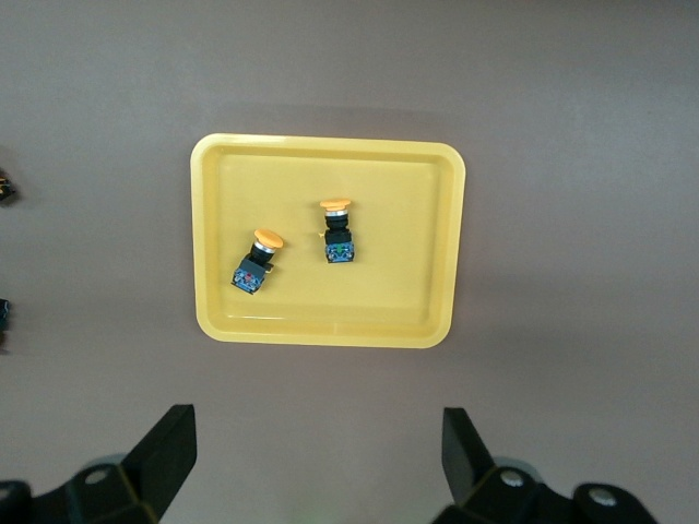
With respect to the gripper, is the yellow tray at (387,299) located on the left or on the right?
right
Is the fingertip distance to the yellow button at (265,237) shorter than 95 centimeters?
Yep
What depth does the camera see the yellow tray at (387,299) at? Use centimetres.
57.7
